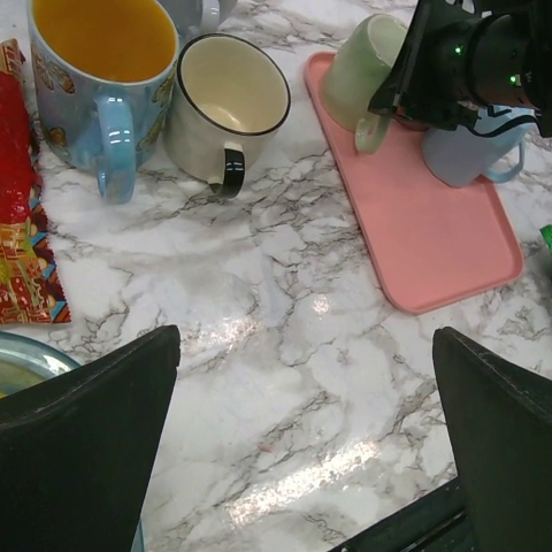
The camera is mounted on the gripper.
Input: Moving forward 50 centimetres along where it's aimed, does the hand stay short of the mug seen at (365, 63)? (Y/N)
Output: N
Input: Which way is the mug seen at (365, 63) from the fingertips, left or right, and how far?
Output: It's 4.6 centimetres right.
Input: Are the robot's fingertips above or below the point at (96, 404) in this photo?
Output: In the photo, the robot's fingertips are above the point at (96, 404).
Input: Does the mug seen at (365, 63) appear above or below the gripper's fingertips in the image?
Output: The mug seen at (365, 63) appears above the gripper's fingertips in the image.
